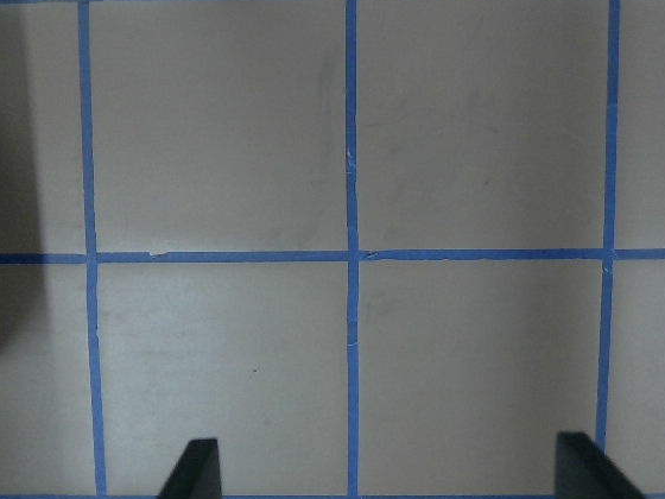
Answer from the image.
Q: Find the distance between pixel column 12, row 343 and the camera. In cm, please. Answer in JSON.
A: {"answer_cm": 53.5}
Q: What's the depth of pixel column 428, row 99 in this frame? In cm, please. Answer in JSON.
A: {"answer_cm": 50.5}
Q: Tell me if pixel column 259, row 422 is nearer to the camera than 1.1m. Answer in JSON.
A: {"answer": true}
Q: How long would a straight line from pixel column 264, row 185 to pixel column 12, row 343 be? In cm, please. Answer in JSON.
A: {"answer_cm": 28.6}
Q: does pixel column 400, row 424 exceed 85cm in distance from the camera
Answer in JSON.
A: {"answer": false}
